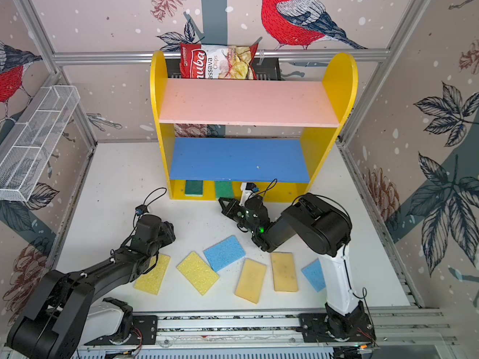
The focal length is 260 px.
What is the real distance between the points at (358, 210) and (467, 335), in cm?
43.8
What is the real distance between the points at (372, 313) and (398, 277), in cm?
16.3
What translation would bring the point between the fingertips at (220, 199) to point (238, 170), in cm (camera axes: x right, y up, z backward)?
6.3, 11.4, 5.6
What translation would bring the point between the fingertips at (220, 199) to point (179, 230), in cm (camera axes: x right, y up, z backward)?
-15.0, -10.1, 5.8
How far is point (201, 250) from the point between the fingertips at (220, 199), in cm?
20.0
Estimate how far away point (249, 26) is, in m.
0.900
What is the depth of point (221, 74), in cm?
88.4
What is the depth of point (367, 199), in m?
1.077
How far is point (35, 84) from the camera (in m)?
0.910
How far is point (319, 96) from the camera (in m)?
0.790
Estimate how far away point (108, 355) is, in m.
0.722
